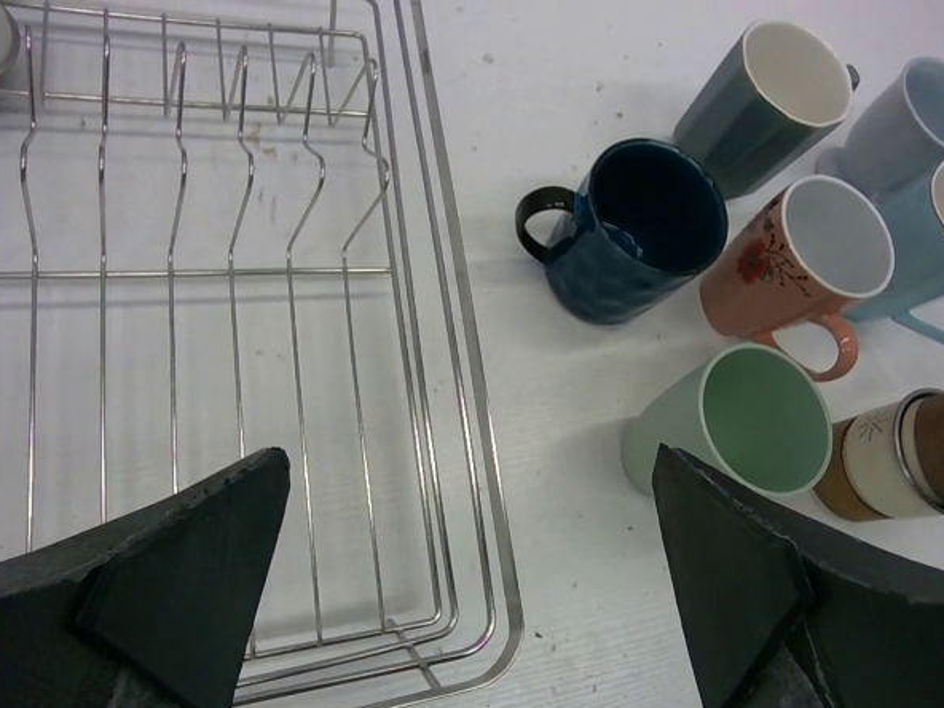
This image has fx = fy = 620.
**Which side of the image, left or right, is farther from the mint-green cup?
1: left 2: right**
1

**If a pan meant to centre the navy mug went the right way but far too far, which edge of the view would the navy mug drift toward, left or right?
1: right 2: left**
2

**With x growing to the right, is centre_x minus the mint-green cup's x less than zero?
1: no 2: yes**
2

